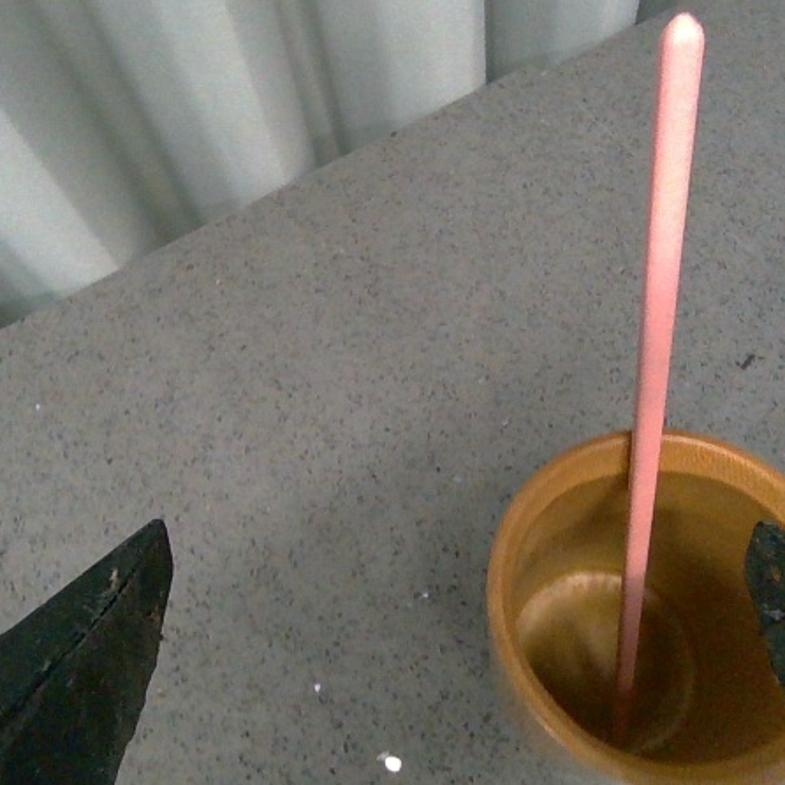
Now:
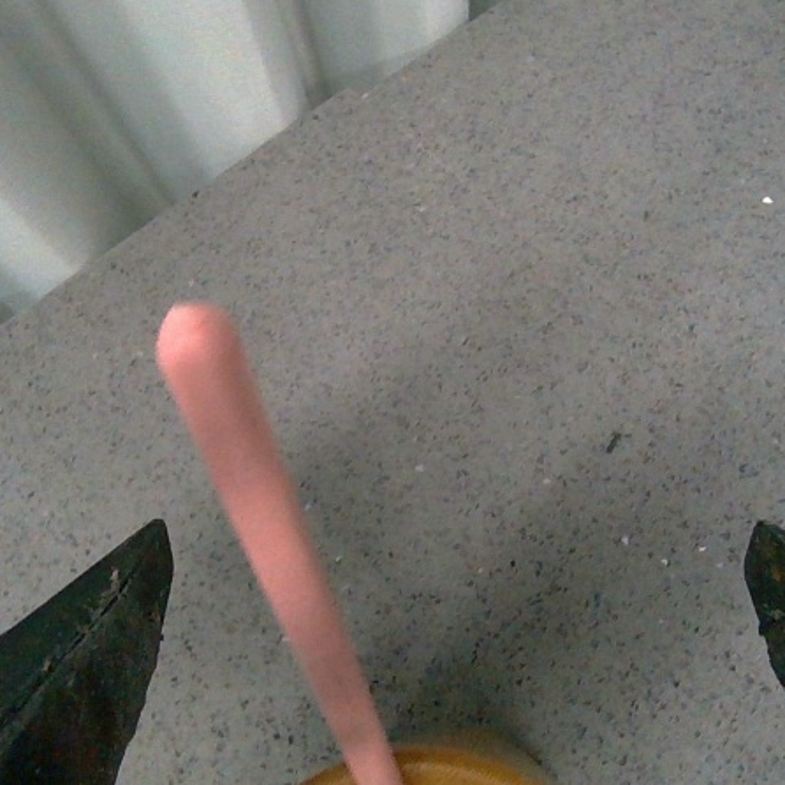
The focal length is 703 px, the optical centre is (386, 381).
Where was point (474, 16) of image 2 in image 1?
[641, 20]
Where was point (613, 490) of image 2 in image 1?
[745, 397]
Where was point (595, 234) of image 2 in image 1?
[741, 201]
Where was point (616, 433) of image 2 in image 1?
[750, 355]
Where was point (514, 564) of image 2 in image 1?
hidden
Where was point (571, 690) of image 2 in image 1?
hidden
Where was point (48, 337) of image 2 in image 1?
[262, 230]
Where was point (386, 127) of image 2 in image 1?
[562, 99]
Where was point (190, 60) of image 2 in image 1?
[415, 20]
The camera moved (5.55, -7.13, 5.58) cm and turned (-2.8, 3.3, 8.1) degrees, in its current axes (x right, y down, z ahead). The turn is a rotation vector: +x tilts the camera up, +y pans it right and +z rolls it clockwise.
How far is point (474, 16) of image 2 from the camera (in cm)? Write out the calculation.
In image 1: (641, 20)
Lens distortion: small
Without the rotation = (641, 20) rotated by (2.8, -3.3, -8.1) degrees = (547, -48)
Parallax in x = 547 - 474 = 73 px
Pixels from centre = 547 - 386 = 161 px
Depth = (focal length × move right - pixels from centre × move ahead) / parallax = (703 × 5.55 - 161 × 5.58) / 73 = (3901.65 - 898.38) / 73 = 3003.27 / 73 = 41.1 cm
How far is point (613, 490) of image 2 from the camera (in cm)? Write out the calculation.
In image 1: (745, 397)
Lens distortion: small
Without the rotation = (745, 397) rotated by (2.8, -3.3, -8.1) degrees = (692, 316)
Parallax in y = 316 - 490 = -174 px
Pixels from centre = 316 - 381 = -65 px
Depth = (focal length × move down - pixels from centre × move ahead) / parallax = (703 × (-7.13) - (-65) × 5.58) / (-174) = (-5012.39 - (-362.7)) / (-174) = -4649.69 / (-174) = 26.7 cm
